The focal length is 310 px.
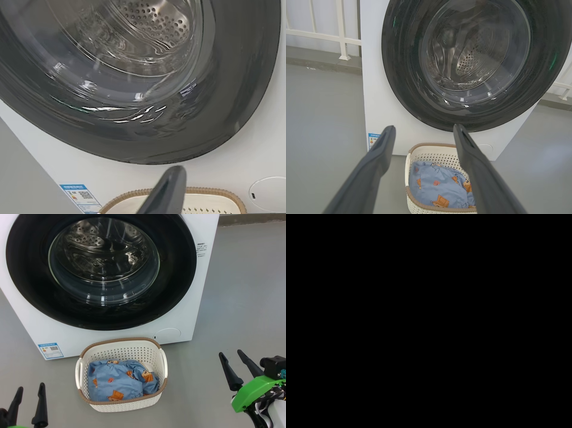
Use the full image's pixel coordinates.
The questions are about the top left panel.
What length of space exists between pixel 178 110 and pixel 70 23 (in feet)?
0.687

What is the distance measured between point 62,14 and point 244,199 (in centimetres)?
43.3

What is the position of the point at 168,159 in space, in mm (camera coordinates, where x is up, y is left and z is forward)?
(-84, -39, 499)

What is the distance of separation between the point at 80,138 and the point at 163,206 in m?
0.470

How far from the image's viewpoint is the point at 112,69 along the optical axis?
532mm

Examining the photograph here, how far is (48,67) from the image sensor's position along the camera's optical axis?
0.527m

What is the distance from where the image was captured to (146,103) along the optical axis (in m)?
0.487

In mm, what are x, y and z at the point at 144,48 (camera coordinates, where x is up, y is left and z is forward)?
(87, -4, 489)

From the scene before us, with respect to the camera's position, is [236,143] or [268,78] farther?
[236,143]

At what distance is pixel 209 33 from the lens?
0.362 meters

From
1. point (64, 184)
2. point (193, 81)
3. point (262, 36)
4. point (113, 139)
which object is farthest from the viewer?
point (64, 184)

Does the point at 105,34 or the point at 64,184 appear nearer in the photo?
the point at 105,34

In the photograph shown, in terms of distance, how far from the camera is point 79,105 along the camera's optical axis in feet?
1.702

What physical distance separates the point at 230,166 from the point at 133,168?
0.187 metres

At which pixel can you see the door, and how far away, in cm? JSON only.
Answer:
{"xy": [248, 59], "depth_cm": 33.8}

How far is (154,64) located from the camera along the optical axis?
49.0cm

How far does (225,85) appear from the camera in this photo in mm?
377

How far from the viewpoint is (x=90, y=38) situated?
51.8 cm
